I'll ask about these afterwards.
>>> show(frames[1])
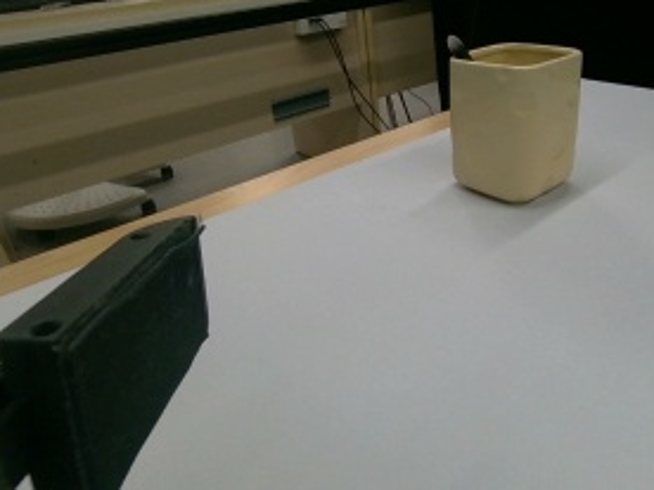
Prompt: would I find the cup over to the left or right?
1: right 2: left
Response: 1

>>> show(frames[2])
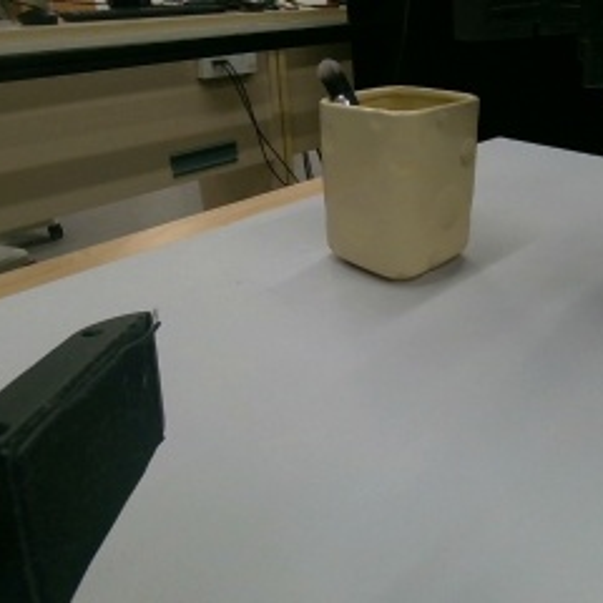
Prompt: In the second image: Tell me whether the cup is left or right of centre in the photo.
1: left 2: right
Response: 2

